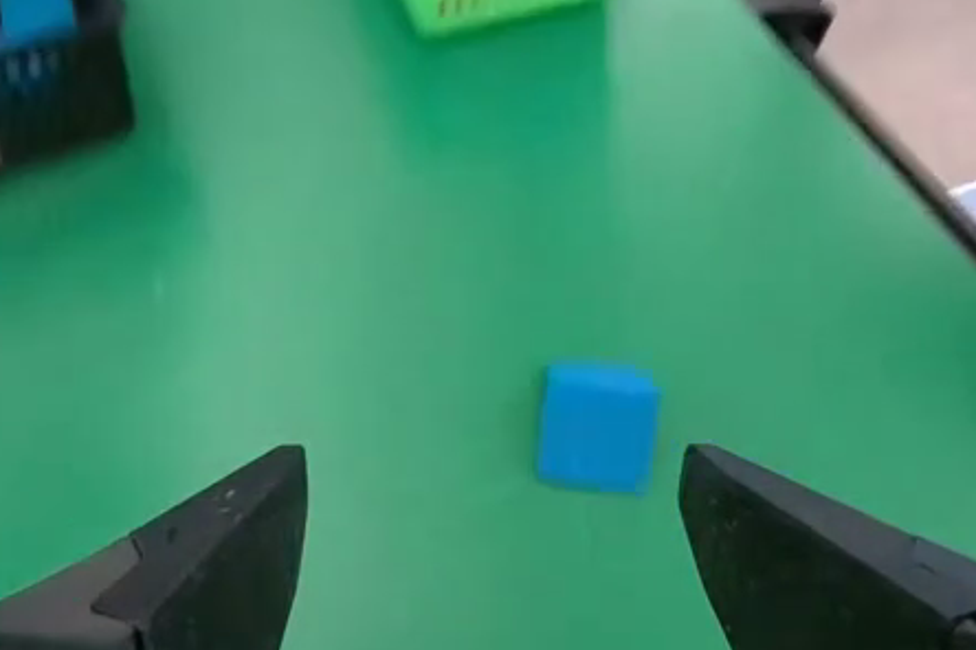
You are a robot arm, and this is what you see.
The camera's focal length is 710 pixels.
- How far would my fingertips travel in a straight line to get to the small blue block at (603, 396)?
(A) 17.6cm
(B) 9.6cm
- B
